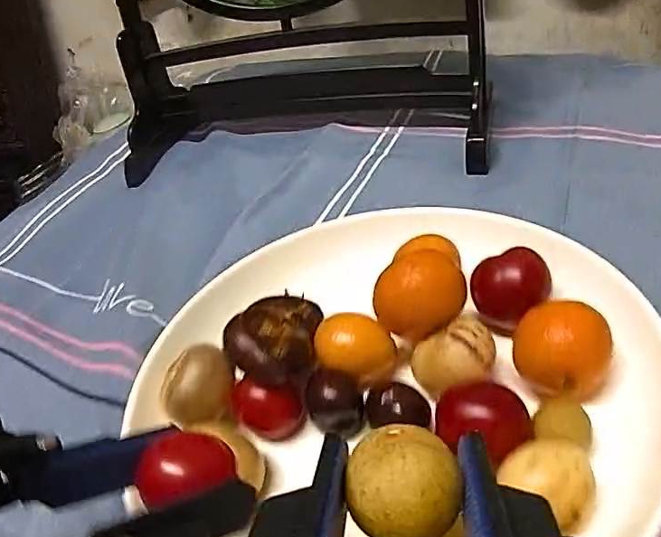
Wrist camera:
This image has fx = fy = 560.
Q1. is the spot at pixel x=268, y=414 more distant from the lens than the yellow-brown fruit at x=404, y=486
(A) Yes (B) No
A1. (A) Yes

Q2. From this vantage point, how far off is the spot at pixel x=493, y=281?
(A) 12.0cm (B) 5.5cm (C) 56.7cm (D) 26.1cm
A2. (D) 26.1cm

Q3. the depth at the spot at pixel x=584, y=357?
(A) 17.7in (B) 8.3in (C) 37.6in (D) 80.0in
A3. (B) 8.3in

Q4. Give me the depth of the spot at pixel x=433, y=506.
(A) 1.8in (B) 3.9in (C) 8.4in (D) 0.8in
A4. (B) 3.9in

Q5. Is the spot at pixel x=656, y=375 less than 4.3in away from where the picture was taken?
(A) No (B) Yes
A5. (A) No

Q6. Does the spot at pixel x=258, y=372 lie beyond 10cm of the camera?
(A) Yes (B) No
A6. (A) Yes

